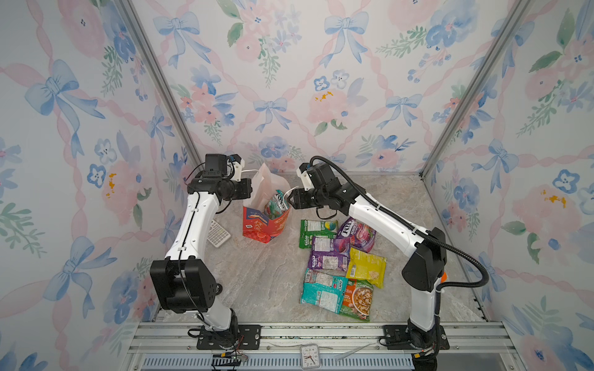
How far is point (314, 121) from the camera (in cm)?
104.2
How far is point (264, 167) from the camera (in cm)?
89.7
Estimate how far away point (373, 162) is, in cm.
121.8
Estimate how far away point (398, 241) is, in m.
0.523
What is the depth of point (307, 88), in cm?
93.2
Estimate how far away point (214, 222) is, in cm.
102.5
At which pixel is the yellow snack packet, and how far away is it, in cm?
(361, 263), 88.2 cm
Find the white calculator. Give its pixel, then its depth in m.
(218, 235), 0.980 m
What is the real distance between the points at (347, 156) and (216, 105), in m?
0.663
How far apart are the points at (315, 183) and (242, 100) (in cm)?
55.2
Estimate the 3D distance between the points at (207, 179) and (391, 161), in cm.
96.8
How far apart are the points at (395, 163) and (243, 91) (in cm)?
83.1
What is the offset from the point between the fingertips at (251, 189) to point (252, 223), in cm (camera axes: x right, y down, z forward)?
-0.3, 12.9, 4.0
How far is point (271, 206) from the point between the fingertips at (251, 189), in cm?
14.6
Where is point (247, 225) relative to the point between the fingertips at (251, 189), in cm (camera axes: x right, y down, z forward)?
-3.0, 14.0, 6.3
